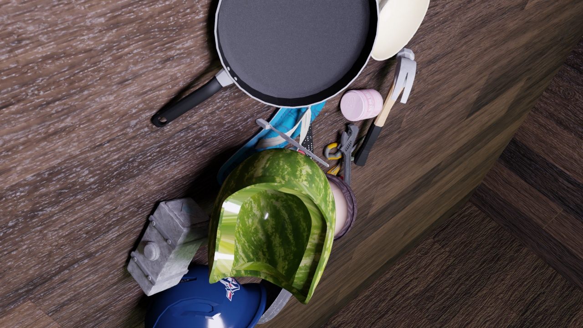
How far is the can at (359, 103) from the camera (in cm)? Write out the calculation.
Edge pixels: (339, 105), (383, 105)
True span: about 9.6 cm
Apparent span = 383 - 339 = 44 px
Focal length: about 420 px
Depth = focal length * true span / apparent span = 420 * 9.6 / 44 = 91.6 cm
